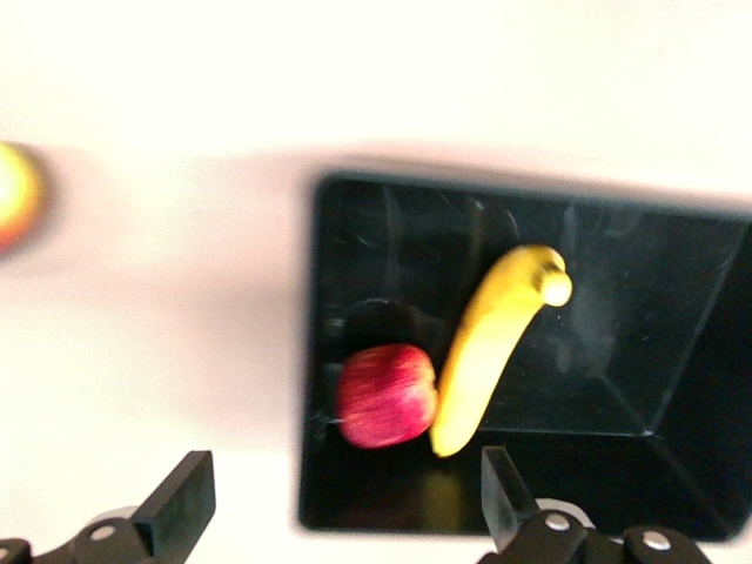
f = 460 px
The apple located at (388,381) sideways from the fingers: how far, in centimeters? Roughly 1.6 centimeters right for the apple located at (388,381).
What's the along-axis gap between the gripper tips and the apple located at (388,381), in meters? Estimated 0.148 meters.
